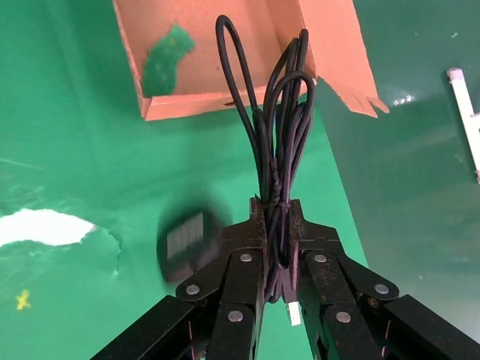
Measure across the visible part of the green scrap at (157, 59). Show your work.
Physical span ~ 3.2 cm
Edges: (147, 54), (177, 68)
Apparent span = sqrt((177 - 147)**2 + (68 - 54)**2) = 33 px
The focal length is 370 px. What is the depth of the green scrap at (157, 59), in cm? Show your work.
Depth = focal length * physical span / apparent span = 370 * 3.2 / 33 = 35.9 cm
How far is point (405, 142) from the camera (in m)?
1.120
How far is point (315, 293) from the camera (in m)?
0.099
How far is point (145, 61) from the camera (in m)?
0.366
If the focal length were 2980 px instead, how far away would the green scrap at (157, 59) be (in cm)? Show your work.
Depth = focal length * physical span / apparent span = 2980 * 3.2 / 33 = 289.0 cm
